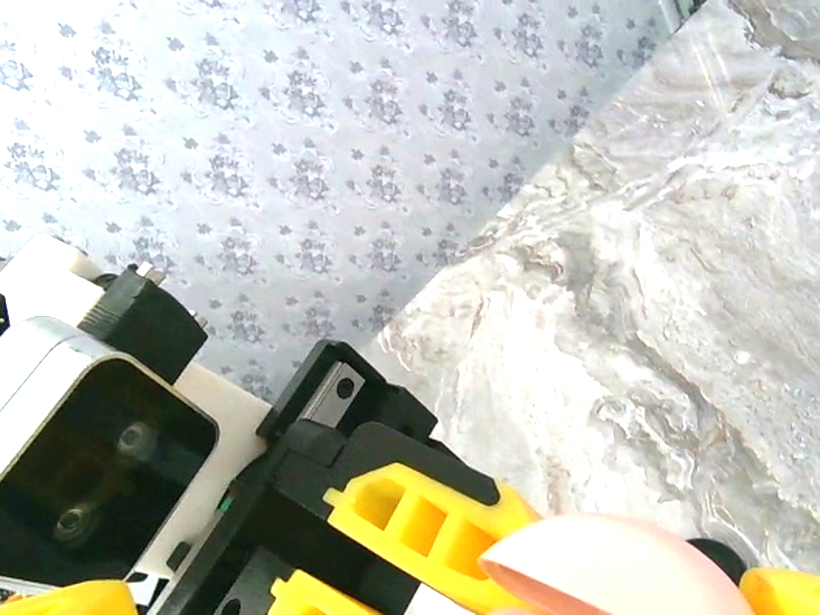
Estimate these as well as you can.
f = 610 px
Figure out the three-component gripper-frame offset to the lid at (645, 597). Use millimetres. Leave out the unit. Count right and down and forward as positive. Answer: 29, -9, -7
